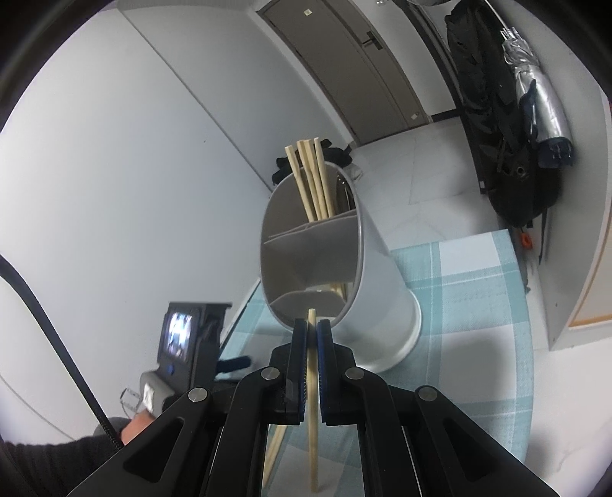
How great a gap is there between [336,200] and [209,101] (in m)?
1.426

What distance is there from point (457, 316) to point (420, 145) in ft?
5.855

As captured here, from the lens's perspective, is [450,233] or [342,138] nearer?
[450,233]

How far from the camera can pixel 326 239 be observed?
17.8cm

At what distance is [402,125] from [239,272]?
2.082 meters

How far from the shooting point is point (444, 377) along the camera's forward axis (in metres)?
0.168

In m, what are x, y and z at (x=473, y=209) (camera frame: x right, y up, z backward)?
(0.675, 0.236, -0.808)

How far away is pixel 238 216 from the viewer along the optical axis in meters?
1.182

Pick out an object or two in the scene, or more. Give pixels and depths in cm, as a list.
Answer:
- white divided utensil holder [367,290]: 14.7 cm
- teal checked tablecloth [478,305]: 18.9 cm

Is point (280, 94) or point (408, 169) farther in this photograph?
point (280, 94)

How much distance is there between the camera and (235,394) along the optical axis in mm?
64

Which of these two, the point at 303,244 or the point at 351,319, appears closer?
the point at 351,319

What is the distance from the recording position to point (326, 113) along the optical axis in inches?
82.15

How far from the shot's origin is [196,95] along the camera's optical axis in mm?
982

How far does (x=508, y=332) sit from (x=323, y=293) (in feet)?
0.568

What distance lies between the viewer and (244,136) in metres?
1.250

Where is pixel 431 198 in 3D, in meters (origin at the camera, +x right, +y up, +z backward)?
(0.579, 0.325, -1.021)

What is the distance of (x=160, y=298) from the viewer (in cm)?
83.3
